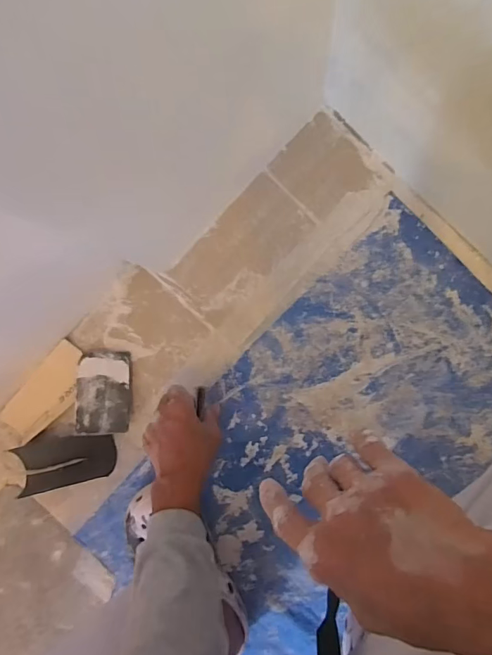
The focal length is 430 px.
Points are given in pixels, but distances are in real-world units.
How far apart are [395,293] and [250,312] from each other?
19.8 centimetres

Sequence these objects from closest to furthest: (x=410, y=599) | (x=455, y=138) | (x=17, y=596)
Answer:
(x=410, y=599), (x=455, y=138), (x=17, y=596)

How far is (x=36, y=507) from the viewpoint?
0.629 m

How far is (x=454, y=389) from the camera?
558 millimetres

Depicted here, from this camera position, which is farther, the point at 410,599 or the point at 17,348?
the point at 17,348

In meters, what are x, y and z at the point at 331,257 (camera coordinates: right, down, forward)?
(0.116, -0.092, 0.582)

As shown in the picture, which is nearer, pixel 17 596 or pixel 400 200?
pixel 400 200

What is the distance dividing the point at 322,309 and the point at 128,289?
271 mm

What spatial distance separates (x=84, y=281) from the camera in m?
0.599

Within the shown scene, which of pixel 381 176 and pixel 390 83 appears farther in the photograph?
pixel 381 176

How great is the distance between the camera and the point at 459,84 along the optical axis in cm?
35.6

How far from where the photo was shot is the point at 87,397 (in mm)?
594

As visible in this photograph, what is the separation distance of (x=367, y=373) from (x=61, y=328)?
16.66 inches

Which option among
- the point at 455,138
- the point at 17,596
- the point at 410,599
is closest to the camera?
the point at 410,599

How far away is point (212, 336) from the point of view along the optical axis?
1.962 ft

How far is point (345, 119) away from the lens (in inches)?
22.38

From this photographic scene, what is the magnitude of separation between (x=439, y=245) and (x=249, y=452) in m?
0.378

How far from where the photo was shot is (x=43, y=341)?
592mm

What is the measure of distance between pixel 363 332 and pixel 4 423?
0.526 m

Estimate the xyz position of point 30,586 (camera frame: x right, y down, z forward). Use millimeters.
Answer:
(-325, 392, 633)

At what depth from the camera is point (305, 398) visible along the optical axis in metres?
0.582

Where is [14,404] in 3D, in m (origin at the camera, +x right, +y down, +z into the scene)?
(-0.326, 0.111, 0.620)

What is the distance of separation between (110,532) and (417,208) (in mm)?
623
